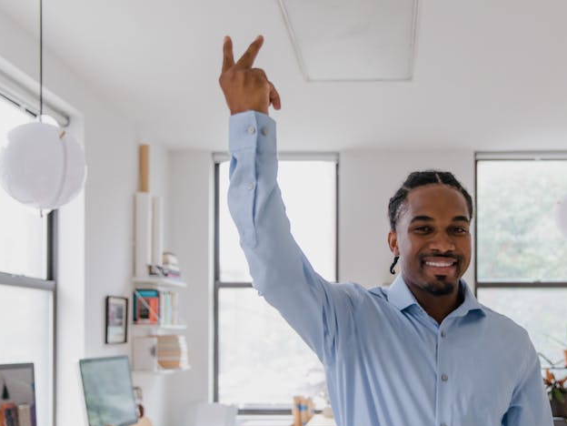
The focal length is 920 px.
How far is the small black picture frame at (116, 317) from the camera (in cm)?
581.6
